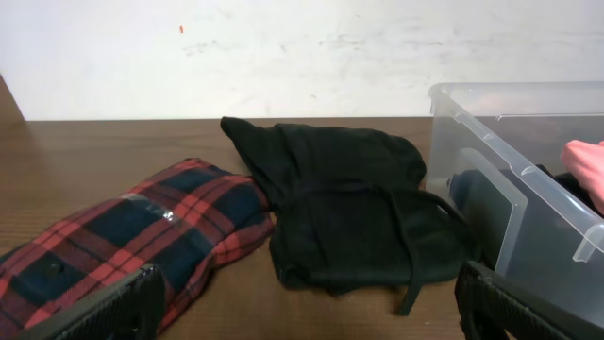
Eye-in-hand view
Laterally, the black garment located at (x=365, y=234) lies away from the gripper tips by 5.3 centimeters right.
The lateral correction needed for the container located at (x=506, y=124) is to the right.
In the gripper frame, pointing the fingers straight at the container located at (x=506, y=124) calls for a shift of 25.2 centimeters right and 4.3 centimeters down.
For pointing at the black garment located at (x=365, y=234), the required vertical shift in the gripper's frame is down.
